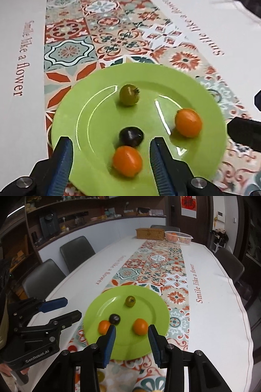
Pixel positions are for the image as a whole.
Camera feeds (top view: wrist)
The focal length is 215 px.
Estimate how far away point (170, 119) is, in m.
0.274
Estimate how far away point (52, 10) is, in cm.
55.5
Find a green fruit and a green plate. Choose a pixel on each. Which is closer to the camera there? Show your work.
Green fruit: pixel (129, 94), depth ≈ 28.0 cm
Green plate: pixel (205, 147), depth ≈ 23.0 cm
Depths: 23.0 < 28.0
Closer to the camera: green plate
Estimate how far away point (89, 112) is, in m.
0.286
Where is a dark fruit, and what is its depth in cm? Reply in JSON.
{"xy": [130, 136], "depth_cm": 23.5}
